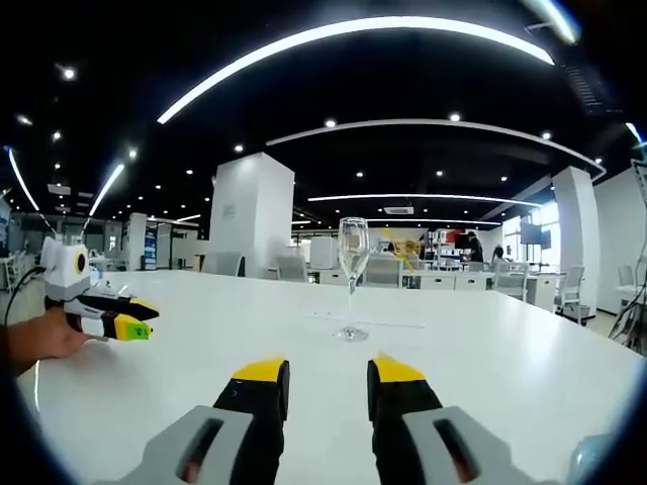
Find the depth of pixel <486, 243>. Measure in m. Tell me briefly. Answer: About 5.0m from the camera.
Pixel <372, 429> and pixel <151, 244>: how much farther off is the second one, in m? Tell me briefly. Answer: by 5.3m
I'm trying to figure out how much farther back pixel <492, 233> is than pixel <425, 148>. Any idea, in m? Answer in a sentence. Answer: I'd say 1.9m.
